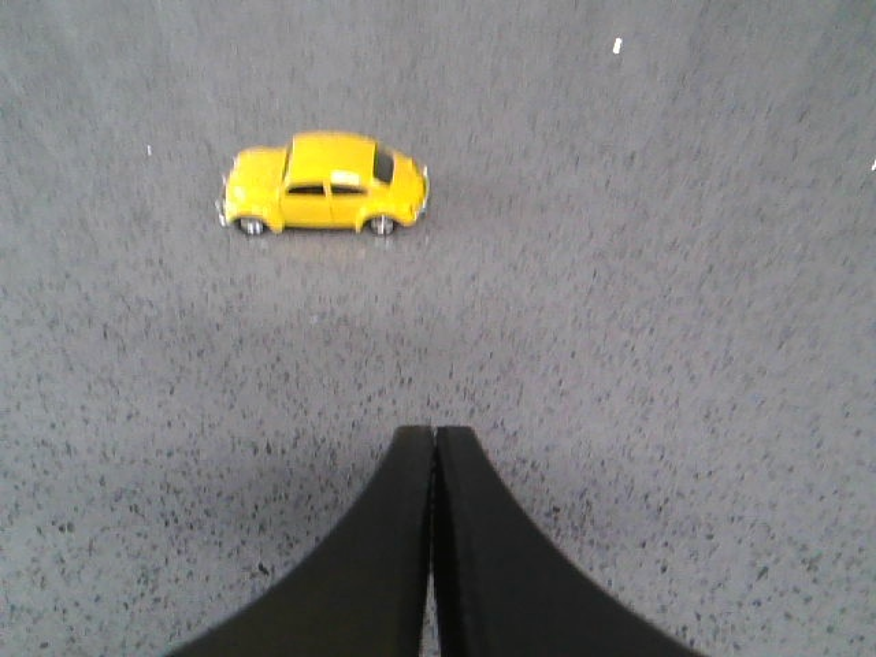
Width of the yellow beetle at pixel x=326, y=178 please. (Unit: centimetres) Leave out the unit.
4.8
